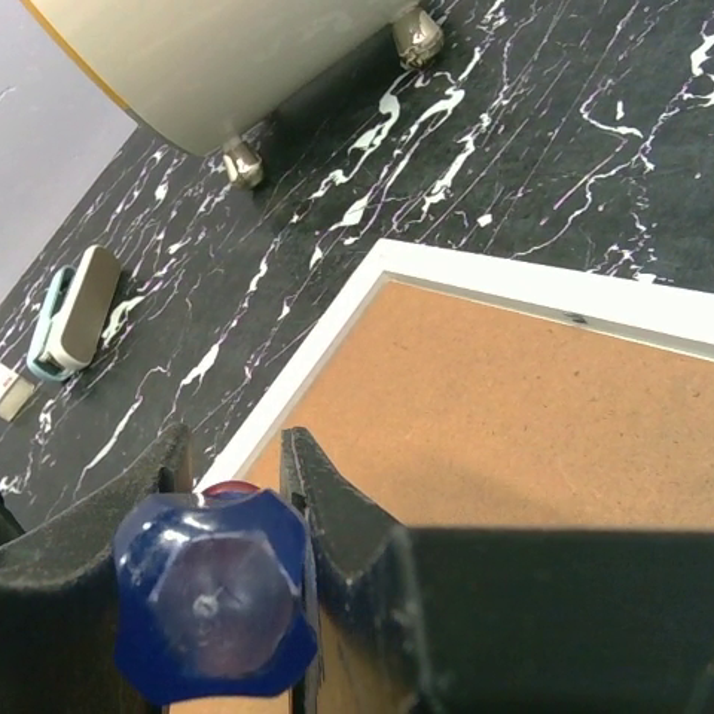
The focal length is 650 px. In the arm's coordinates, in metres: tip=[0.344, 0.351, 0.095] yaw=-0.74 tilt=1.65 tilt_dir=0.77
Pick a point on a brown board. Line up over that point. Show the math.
Brown board: at (499, 417)
Going straight down, the gripper lands at: (394, 560)
Gap right in the picture: about 0.043 m
Gap up in the picture: about 0.033 m
Picture right, in the arm's axes = (cos(yaw), sin(yaw)) = (cos(-0.74), sin(-0.74)) = (0.738, -0.674)
Picture up, in the arm's axes = (-sin(yaw), cos(yaw)) = (0.674, 0.738)
Move = gap right * picture right + gap up * picture up = 0.043 * (0.738, -0.674) + 0.033 * (0.674, 0.738) = (0.054, -0.005) m
Goal = tip + move = (0.344, 0.351) + (0.054, -0.005) = (0.398, 0.346) m
Length of the move = sqrt(0.054^2 + (-0.005)^2) = 0.054 m
Lined up already (within 0.02 m)? 0.054 >= 0.02, so no
